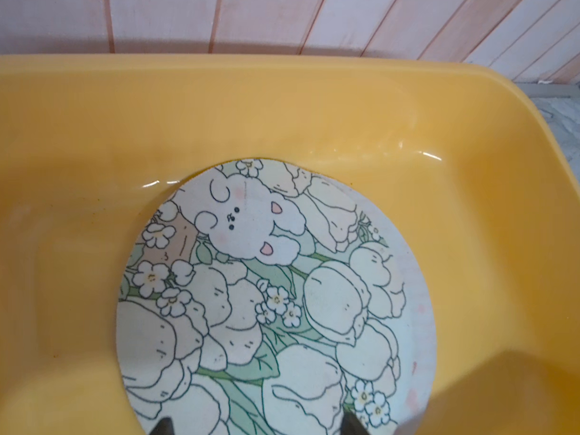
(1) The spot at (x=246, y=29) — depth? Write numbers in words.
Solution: Two hundred thirty-nine millimetres
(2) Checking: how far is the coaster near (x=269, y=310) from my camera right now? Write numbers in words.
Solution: One hundred seventy-eight millimetres
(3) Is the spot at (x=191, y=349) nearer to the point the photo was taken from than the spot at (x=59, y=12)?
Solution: Yes
